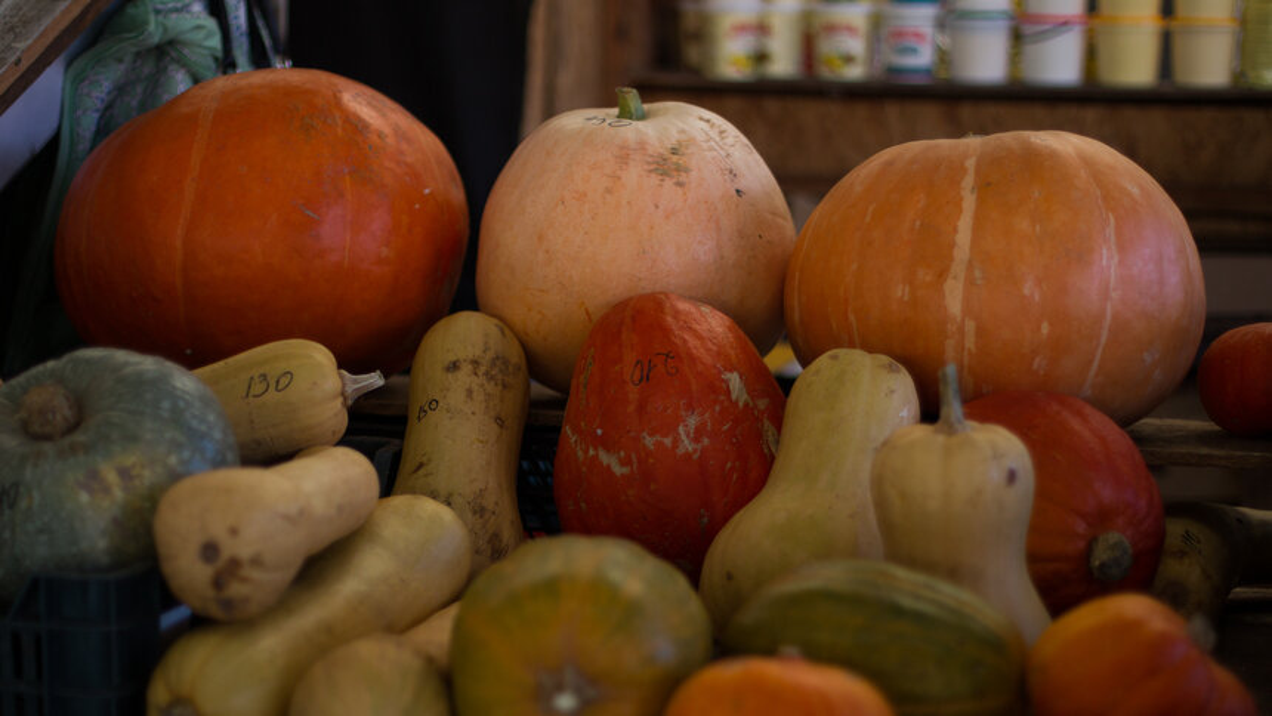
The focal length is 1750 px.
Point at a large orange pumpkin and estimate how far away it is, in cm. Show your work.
Position in the image: (1005, 271)
Opposite edges: (797, 247), (1203, 295)
Size in the image = √((1203 - 797)² + (295 - 247)²) = 409 px
Actual size ≈ 32.4 cm
Depth = focal length · actual size / size in the image = 1750 · 32.4 / 409 = 138.6 cm
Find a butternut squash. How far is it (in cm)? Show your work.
Position in the image: (814, 478)
Opposite edges: (719, 626), (891, 360)
Size in the image = √((891 - 719)² + (626 - 360)²) = 317 px
Actual size ≈ 22.2 cm
Depth = focal length · actual size / size in the image = 1750 · 22.2 / 317 = 122.6 cm
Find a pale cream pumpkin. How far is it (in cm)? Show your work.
Position in the image: (630, 227)
Opposite edges: (477, 259), (784, 200)
Size in the image = √((784 - 477)² + (259 - 200)²) = 313 px
Actual size ≈ 26.7 cm
Depth = focal length · actual size / size in the image = 1750 · 26.7 / 313 = 149.3 cm
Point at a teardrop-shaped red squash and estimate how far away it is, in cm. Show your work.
Position in the image: (664, 426)
Opposite edges: (641, 542), (691, 299)
Size in the image = √((691 - 641)² + (542 - 299)²) = 248 px
Actual size ≈ 18.6 cm
Depth = focal length · actual size / size in the image = 1750 · 18.6 / 248 = 131.3 cm
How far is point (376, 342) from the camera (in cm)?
156.0
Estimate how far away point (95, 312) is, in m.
1.551
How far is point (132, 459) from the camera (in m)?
1.107
